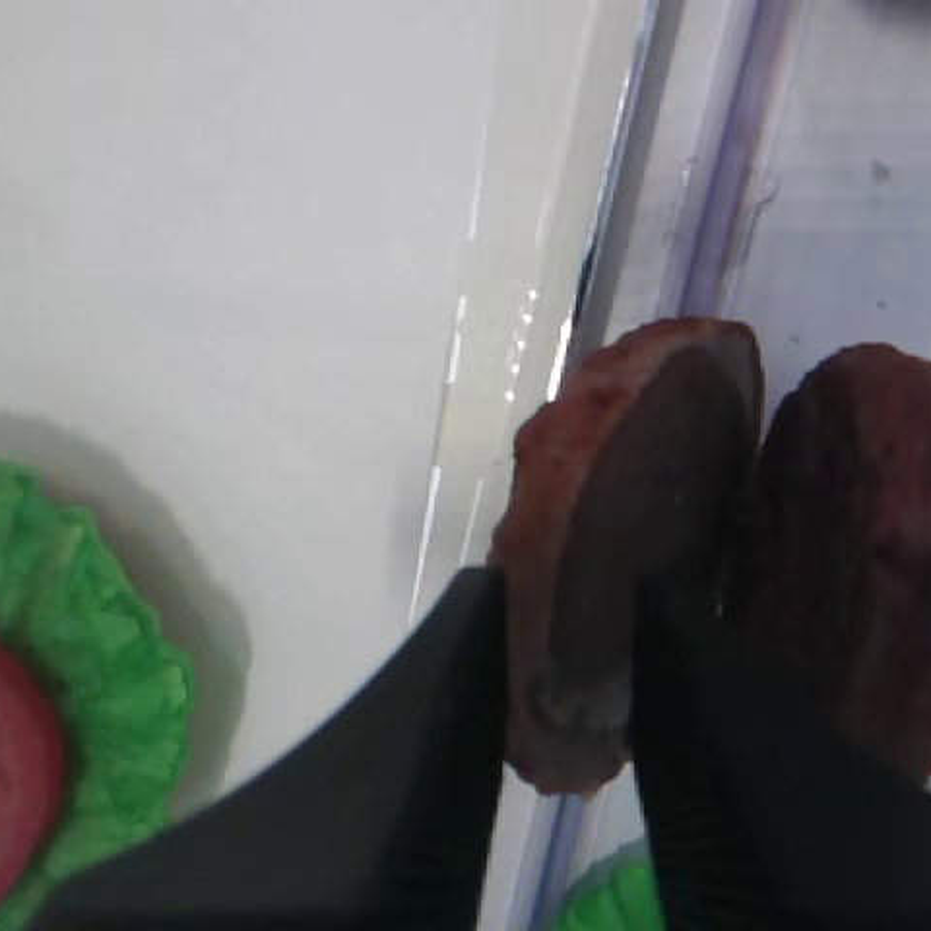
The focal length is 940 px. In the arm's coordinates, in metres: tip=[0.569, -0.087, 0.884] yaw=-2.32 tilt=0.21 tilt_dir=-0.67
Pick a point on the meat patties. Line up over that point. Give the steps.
Meat patties: at (629, 545)
Going straight down, the gripper lands at: (569, 606)
Offset right in the image ≈ 0.009 m
Offset up in the image ≈ 0.005 m
Image right, in the arm's axes = (cos(yaw), sin(yaw)) = (cos(-2.32), sin(-2.32)) = (-0.681, -0.732)
Image up, in the arm's axes = (-sin(yaw), cos(yaw)) = (0.732, -0.681)
Move = offset right * image right + offset up * image up = 0.009 * (-0.681, -0.732) + 0.005 * (0.732, -0.681) = (-0.002, -0.010) m
New position = tip + move = (0.569, -0.087) + (-0.002, -0.010) = (0.567, -0.097) m
Length of the move = sqrt((-0.002)^2 + (-0.010)^2) = 0.010 m
Lined up already (within 0.02 m)? 0.010 < 0.02, so yes
